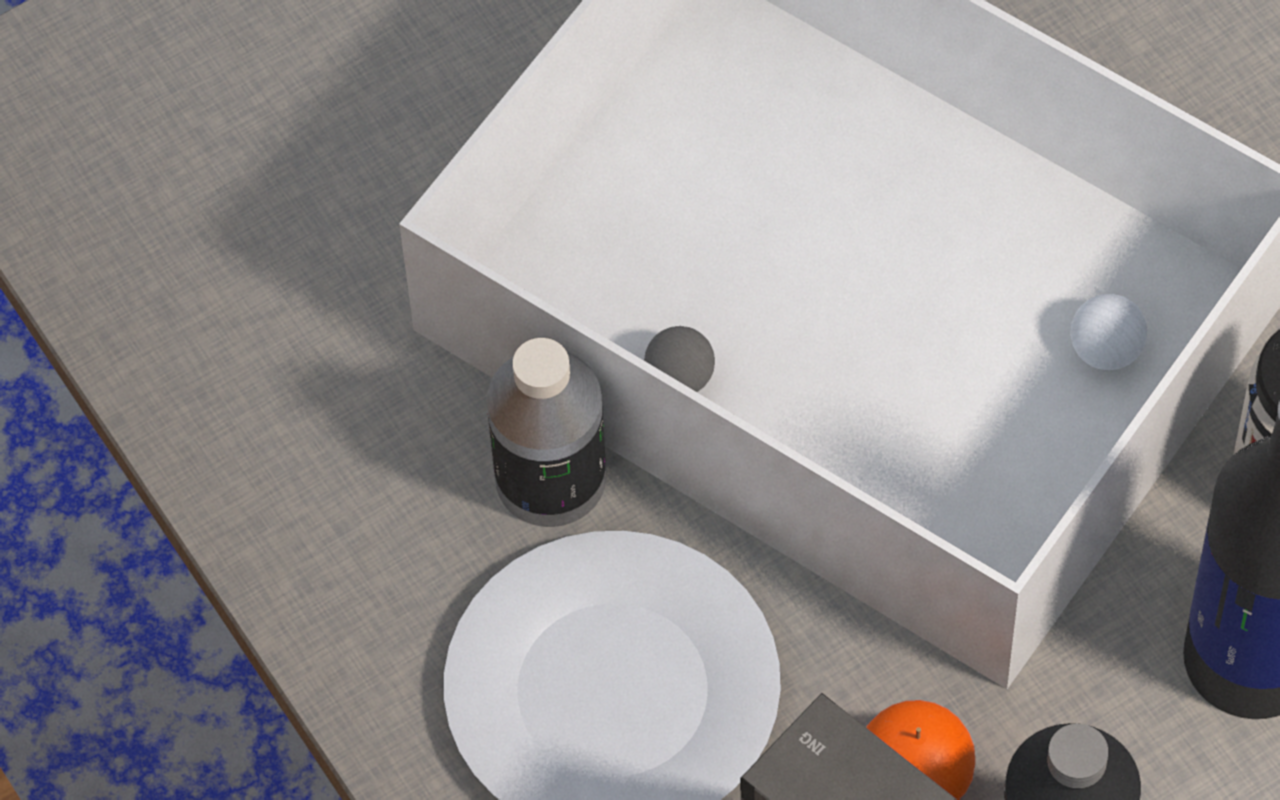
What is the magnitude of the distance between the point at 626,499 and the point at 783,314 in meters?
0.15

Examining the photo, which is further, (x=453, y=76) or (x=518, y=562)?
(x=453, y=76)

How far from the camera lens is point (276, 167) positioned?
8.727ft

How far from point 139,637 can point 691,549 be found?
0.94 metres

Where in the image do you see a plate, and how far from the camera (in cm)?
(612,674), 249.8 cm

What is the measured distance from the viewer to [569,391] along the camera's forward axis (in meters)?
2.46

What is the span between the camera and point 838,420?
8.432 ft

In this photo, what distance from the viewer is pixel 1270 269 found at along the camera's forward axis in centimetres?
252.1

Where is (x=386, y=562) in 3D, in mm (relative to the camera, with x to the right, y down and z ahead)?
(-141, 90, 2538)

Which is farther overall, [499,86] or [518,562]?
[499,86]

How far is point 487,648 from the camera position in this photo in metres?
2.50

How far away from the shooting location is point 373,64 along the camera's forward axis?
2692 mm

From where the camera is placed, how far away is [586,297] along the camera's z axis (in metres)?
2.61

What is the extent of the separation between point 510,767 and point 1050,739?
30.4 cm

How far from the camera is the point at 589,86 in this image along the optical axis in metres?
2.63

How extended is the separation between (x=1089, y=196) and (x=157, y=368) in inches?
21.38

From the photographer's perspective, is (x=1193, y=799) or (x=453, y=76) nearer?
(x=1193, y=799)

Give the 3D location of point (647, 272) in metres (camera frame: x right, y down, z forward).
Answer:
(0.004, -0.073, 2.618)
